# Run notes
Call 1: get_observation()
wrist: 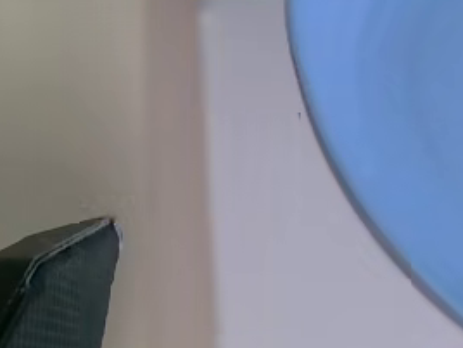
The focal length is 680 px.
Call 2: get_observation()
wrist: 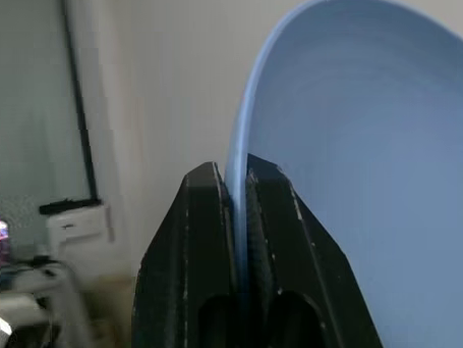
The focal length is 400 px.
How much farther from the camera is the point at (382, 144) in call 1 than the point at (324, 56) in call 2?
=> 26 mm
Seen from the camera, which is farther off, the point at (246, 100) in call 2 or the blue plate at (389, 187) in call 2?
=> the blue plate at (389, 187) in call 2
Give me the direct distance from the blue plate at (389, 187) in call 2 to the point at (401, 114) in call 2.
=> approximately 37 mm
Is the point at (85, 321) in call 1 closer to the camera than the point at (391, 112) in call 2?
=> yep
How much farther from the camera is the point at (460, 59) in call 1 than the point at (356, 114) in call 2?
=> 24 mm
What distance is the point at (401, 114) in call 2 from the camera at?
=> approximately 176 mm
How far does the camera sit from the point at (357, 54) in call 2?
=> approximately 159 mm
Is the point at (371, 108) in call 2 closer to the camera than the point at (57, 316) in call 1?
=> nope
